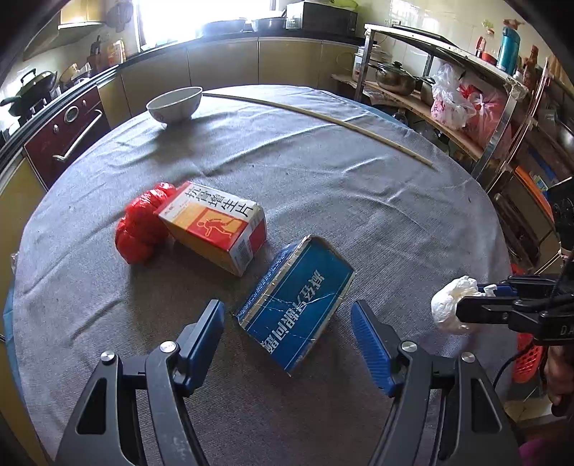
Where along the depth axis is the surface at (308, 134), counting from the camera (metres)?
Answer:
0.321 m
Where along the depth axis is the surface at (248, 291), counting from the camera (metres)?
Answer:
0.176 m
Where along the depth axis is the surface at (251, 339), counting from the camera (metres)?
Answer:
0.154 m
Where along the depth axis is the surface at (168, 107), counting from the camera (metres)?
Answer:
0.290 m
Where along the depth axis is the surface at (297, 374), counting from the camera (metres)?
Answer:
0.141 m
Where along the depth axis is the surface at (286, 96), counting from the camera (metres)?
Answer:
0.436 m
